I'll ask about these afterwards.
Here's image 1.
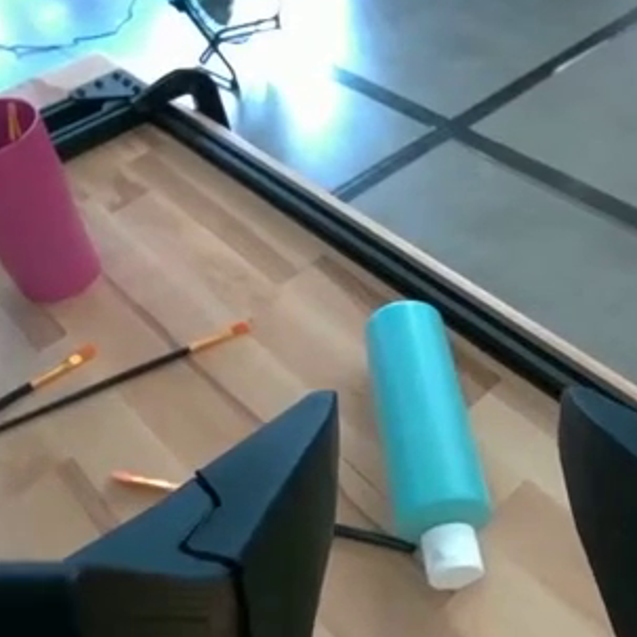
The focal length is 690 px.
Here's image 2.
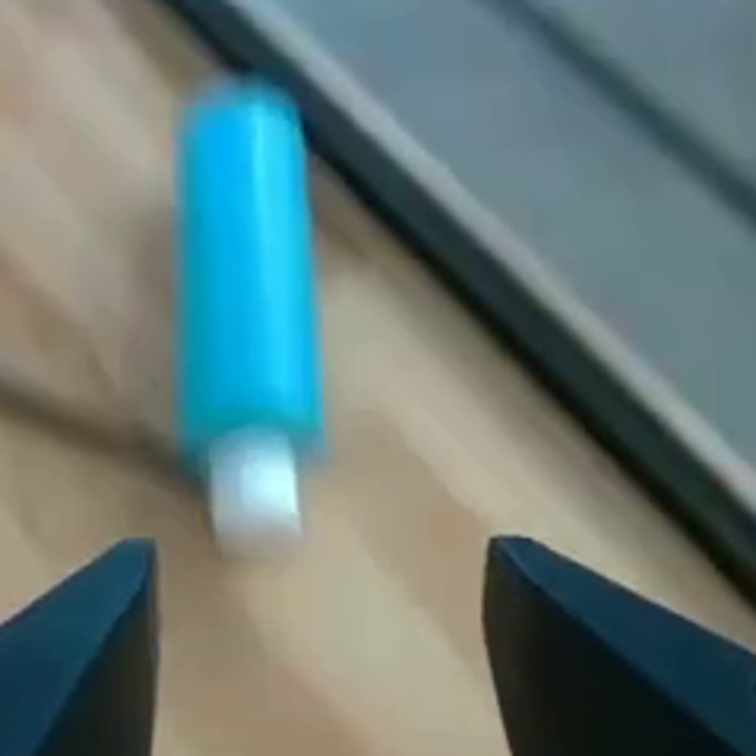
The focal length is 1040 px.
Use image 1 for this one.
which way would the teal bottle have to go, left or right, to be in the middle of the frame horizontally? Left.
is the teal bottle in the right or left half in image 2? Left.
